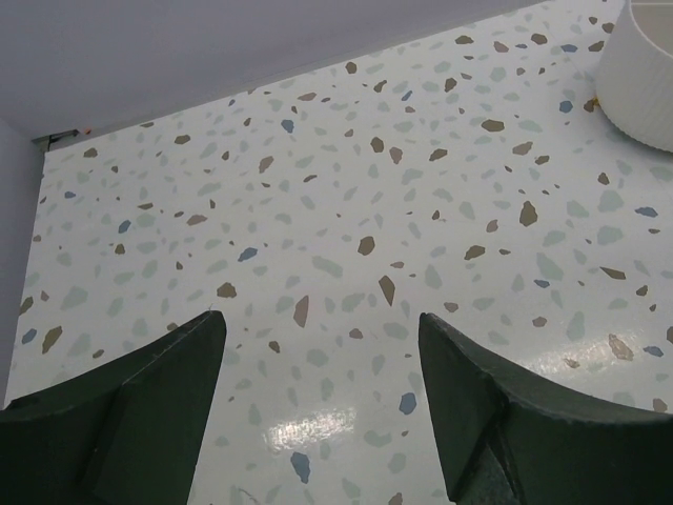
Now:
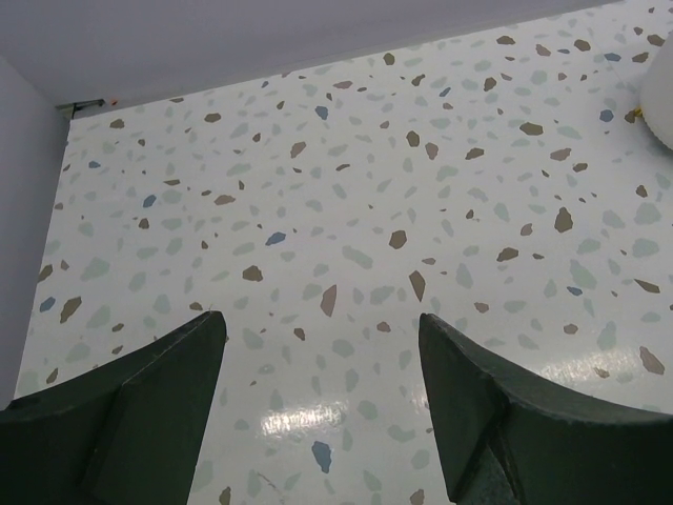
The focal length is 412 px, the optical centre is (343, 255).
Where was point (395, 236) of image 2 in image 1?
[364, 242]
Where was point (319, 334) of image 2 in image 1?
[293, 345]
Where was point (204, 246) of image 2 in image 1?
[179, 267]
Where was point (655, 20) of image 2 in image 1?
[609, 8]
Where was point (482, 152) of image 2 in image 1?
[445, 152]
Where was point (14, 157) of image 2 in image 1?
out of view
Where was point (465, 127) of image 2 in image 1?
[428, 129]
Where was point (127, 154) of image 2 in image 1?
[101, 181]
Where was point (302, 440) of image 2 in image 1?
[281, 452]
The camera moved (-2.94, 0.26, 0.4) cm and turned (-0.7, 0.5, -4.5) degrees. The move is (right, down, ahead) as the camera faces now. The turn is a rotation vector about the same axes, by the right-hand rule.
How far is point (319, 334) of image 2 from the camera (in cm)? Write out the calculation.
Same point in image 1: (293, 345)
Lens distortion: small
Without the rotation = (293, 345) rotated by (0.7, -0.5, 4.5) degrees = (283, 336)
Shift in x = 283 − 319 = -36 px
Pixels from centre = 283 − 343 = -60 px
Depth = (focal length × move right − pixels from centre × move ahead) ÷ shift = (412 × (-2.94) − (-60) × 0.4) ÷ (-36) = (-1211.28 − (-24)) ÷ (-36) = -1187.28 ÷ (-36) = 33.0 cm
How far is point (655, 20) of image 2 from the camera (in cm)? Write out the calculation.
Same point in image 1: (609, 8)
Lens distortion: small
Without the rotation = (609, 8) rotated by (0.7, -0.5, 4.5) degrees = (625, 24)
Shift in x = 625 − 655 = -30 px
Pixels from centre = 625 − 343 = 282 px
Depth = (focal length × move right − pixels from centre × move ahead) ÷ shift = (412 × (-2.94) − 282 × 0.4) ÷ (-30) = (-1211.28 − 112.8) ÷ (-30) = -1324.08 ÷ (-30) = 44.1 cm
